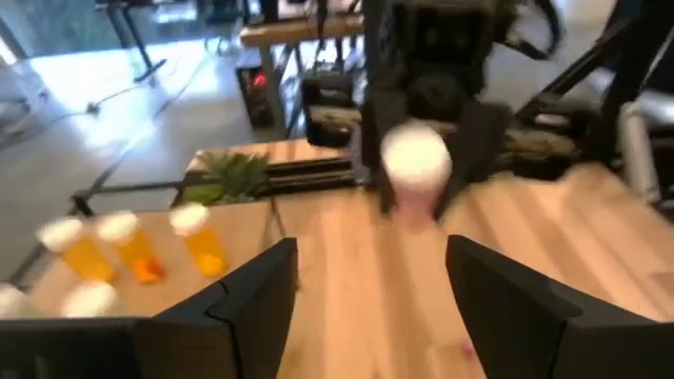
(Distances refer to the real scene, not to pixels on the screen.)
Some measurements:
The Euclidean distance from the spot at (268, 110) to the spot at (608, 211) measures 2.301 meters.
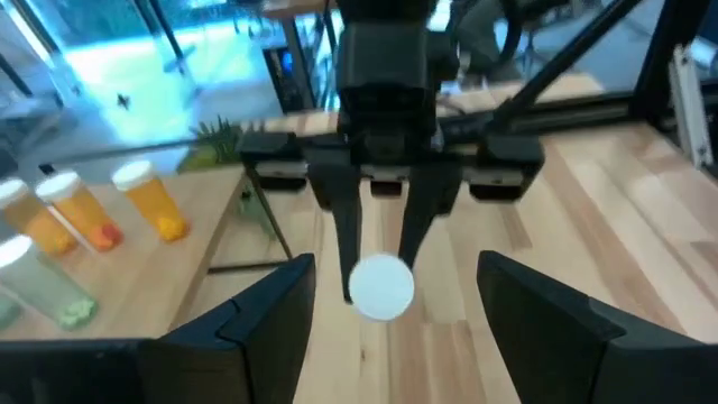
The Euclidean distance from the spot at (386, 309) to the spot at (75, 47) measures 5.373 meters.
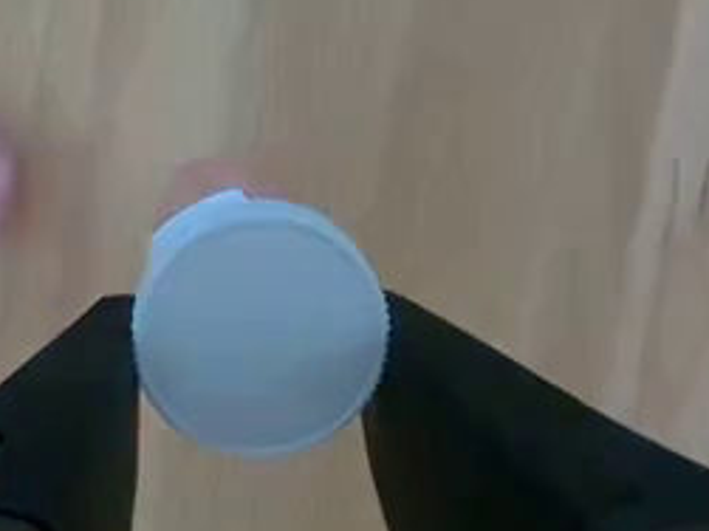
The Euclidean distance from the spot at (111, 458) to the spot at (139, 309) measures 0.016 meters.
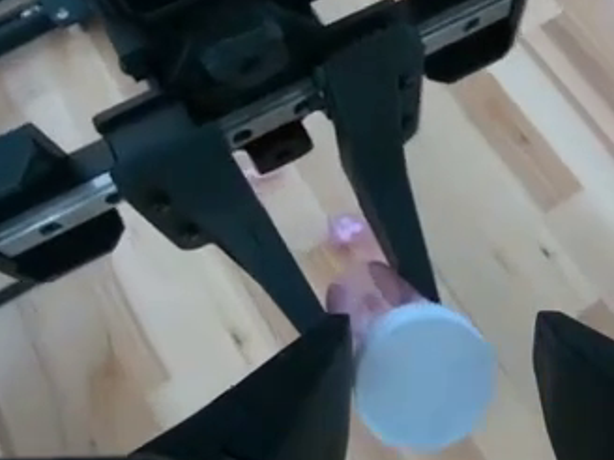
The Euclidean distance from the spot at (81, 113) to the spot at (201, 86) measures 0.391 meters.
